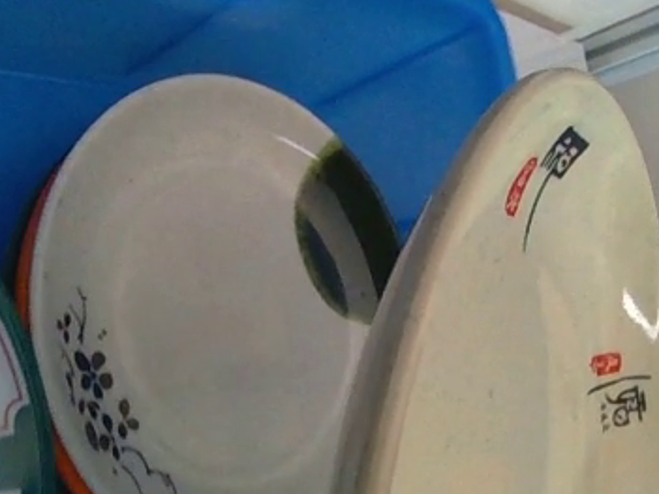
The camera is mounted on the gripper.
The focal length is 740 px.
closer to camera (pixel [496, 372] vs pixel [229, 62]) = Pixel [496, 372]
Euclidean distance pixel [335, 168] to pixel [584, 363] = 0.127 m
pixel [417, 258] camera range = 0.075 m
